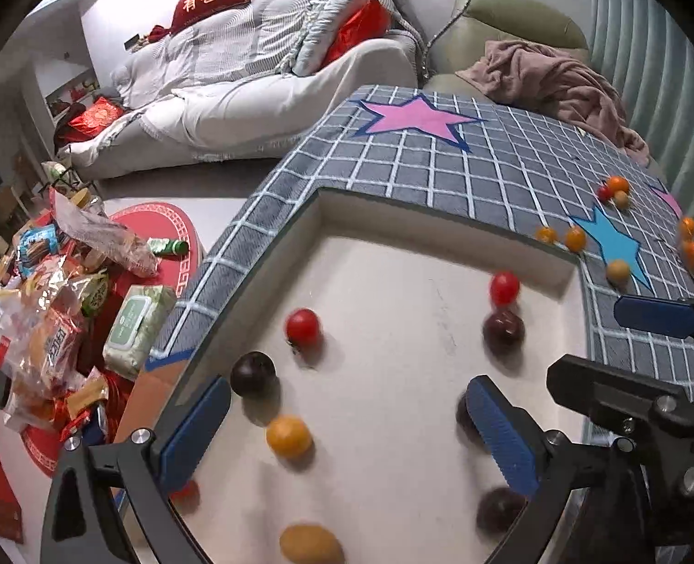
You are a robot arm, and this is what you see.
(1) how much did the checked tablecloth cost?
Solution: can't tell from the photo
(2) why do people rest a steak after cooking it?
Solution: so it keeps its juices
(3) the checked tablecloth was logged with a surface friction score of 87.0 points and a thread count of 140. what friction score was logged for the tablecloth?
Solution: 87.0 points
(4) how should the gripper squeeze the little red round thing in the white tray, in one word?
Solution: gently
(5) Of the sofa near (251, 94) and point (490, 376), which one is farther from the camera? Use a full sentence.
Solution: Between point (490, 376) and the sofa near (251, 94), the one lying at greater depth is the sofa near (251, 94).
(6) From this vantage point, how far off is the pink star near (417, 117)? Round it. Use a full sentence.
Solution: The range from the camera to the pink star near (417, 117) is 38 centimetres.
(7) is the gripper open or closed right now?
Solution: it's open
